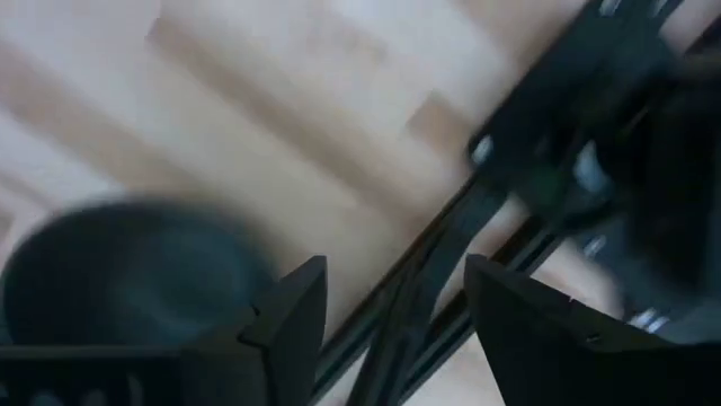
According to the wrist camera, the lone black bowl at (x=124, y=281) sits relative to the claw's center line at 7.7 centimetres down.
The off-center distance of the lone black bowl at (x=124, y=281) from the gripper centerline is 16.9 centimetres left.
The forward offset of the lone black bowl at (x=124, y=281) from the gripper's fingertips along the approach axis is 11.2 centimetres.
